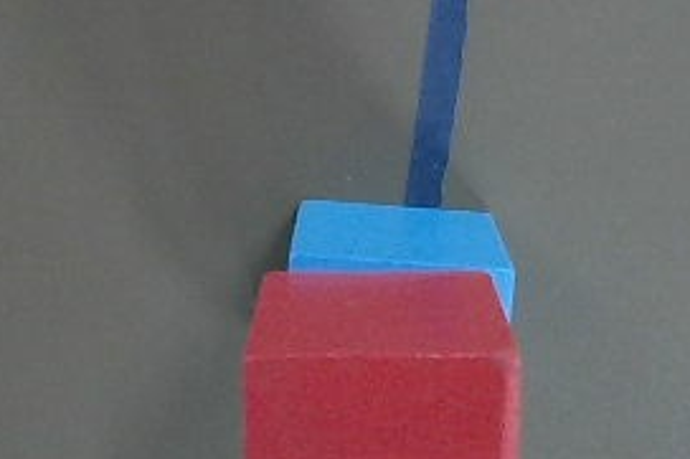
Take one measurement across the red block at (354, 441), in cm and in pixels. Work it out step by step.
Actual size ≈ 5.0 cm
Edge pixels: (247, 443), (519, 440)
Size in the image = √((519 - 247)² + (443 - 440)²) = 272 px
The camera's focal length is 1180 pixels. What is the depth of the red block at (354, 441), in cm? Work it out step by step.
Distance from the camera = focal length × actual size / size in the image = 1180 × 5.0 / 272 = 21.7 cm
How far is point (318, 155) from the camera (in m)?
0.303
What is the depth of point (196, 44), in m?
0.298
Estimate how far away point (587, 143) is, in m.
0.305
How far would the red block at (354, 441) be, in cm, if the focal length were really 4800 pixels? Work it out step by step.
Distance from the camera = focal length × actual size / size in the image = 4800 × 5.0 / 272 = 88.2 cm
